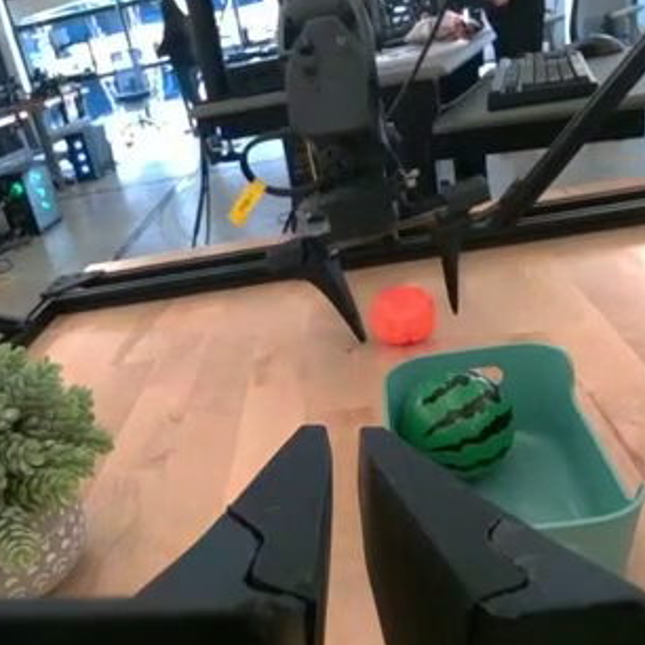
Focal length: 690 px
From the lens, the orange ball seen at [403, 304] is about 533 mm away.
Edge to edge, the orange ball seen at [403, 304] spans 47 mm.
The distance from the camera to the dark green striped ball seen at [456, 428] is 342 mm.
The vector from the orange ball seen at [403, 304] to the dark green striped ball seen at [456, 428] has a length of 205 mm.
